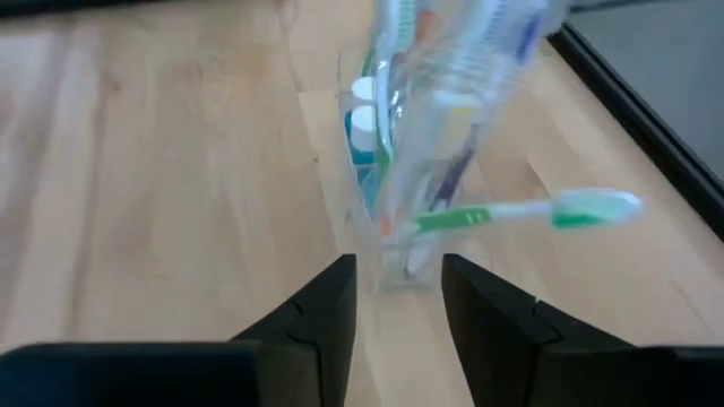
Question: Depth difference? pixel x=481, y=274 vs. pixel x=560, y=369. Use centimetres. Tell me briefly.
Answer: Depth difference is 3.7 centimeters.

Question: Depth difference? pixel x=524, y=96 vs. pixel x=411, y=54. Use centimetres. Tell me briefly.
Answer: Depth difference is 19.7 centimeters.

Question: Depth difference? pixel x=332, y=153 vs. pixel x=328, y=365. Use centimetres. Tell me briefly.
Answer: Depth difference is 26.6 centimeters.

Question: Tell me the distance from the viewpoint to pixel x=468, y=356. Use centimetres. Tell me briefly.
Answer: Estimated at 8.5 centimeters.

